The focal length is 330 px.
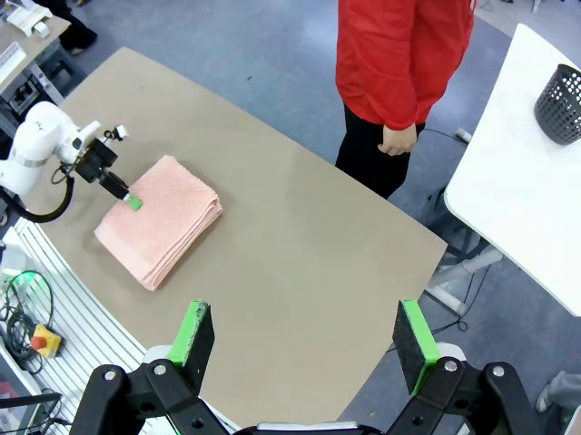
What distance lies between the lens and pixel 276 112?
1.884m

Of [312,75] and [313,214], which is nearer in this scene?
[313,214]

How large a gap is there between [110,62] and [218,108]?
49.5cm

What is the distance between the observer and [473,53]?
2149 millimetres

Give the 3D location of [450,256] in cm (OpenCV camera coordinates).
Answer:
(79.5, 16.5, 150.7)

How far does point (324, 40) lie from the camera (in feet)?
6.920

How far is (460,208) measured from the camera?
75.1cm

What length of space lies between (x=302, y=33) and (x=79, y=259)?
2.156m

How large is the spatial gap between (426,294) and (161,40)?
253.5cm

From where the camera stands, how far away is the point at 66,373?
0.727m

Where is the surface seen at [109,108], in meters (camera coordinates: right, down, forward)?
(-0.548, -0.348, 0.836)

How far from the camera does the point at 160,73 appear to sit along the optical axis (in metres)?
0.876

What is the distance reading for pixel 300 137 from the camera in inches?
71.93

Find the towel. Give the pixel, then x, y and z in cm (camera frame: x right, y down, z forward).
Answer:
(163, 222), at (-27.3, -0.3, 66.5)

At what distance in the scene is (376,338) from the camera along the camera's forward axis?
646 mm

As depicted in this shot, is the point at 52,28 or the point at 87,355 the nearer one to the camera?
the point at 87,355

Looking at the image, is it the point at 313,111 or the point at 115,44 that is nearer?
the point at 313,111

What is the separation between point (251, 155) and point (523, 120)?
34.74 inches
